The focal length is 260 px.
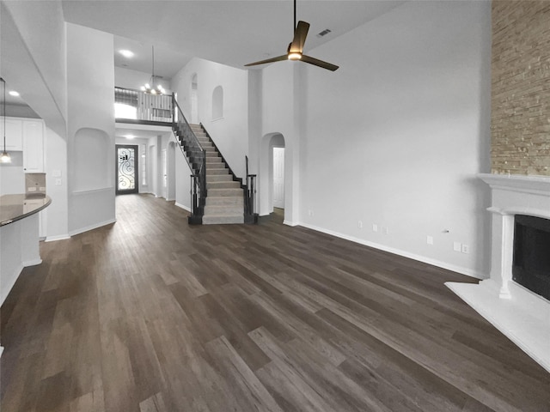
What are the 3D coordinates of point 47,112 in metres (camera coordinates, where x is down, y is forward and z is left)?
(-1.46, 4.02, 3.52)

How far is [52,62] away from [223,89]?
5810 millimetres

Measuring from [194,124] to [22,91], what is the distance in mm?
8951

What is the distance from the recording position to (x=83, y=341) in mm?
2137

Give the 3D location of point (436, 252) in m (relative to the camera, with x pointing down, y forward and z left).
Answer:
(0.69, 3.84, -2.39)

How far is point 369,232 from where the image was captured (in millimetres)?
4797

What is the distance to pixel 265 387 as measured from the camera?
1.70 m

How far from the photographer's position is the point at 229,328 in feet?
7.67

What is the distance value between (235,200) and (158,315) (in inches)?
192

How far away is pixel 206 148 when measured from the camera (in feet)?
29.8

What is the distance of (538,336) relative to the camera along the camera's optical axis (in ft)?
7.08

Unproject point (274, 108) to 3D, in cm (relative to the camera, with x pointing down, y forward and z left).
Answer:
(-252, 670, 1)

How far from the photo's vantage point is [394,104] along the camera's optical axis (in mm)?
4258

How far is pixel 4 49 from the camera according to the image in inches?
72.9

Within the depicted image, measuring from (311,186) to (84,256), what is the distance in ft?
14.8

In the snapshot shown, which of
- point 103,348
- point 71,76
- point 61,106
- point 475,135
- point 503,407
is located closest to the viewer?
point 503,407

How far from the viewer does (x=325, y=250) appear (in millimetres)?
4578

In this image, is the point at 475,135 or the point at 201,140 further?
the point at 201,140

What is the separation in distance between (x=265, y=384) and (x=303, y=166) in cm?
495

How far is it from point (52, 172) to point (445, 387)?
662 centimetres

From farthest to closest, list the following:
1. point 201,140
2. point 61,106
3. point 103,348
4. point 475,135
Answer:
point 201,140
point 61,106
point 475,135
point 103,348

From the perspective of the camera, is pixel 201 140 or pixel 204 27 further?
pixel 201 140

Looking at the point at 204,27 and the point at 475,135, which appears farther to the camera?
the point at 204,27
